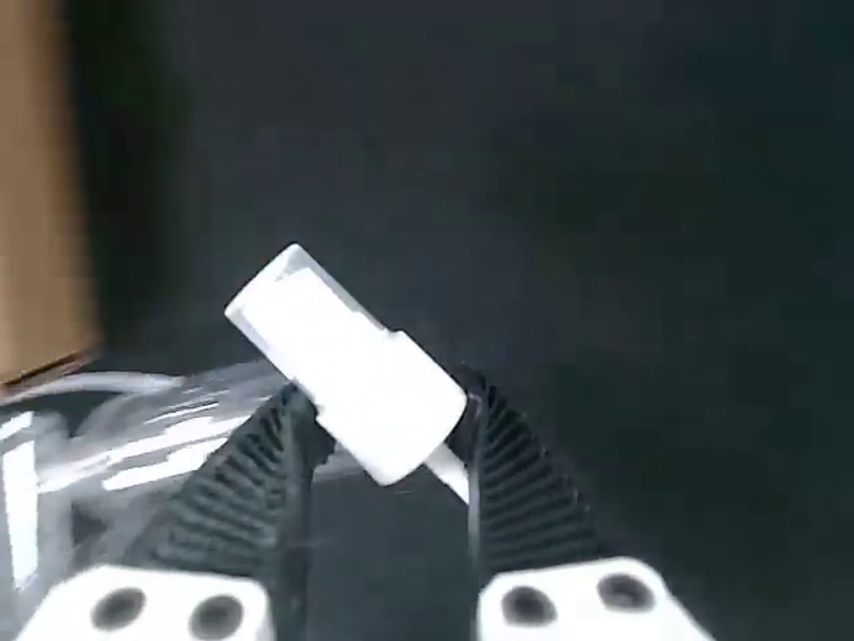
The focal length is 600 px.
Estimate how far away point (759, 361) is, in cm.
21.5
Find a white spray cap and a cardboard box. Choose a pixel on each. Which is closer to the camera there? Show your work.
White spray cap: pixel (383, 397), depth: about 12.0 cm
Cardboard box: pixel (46, 313), depth: about 17.7 cm
Compare the depths: 12.0 < 17.7
Closer: white spray cap
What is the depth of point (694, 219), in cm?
20.7
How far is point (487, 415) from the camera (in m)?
0.118
